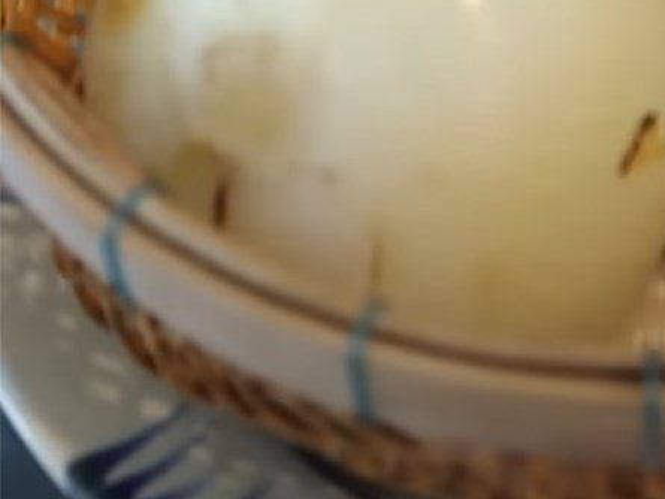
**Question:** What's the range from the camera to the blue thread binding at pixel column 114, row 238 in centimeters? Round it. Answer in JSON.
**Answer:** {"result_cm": 29}

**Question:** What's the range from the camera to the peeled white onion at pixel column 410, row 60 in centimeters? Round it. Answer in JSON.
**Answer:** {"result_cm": 31}

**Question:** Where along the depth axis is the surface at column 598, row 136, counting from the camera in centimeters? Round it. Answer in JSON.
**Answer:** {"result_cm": 32}

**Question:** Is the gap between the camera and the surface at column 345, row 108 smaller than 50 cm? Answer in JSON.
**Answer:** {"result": true}

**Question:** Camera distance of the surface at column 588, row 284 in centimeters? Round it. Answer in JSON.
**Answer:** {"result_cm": 32}

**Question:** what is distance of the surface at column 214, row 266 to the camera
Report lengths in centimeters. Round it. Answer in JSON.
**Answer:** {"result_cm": 29}

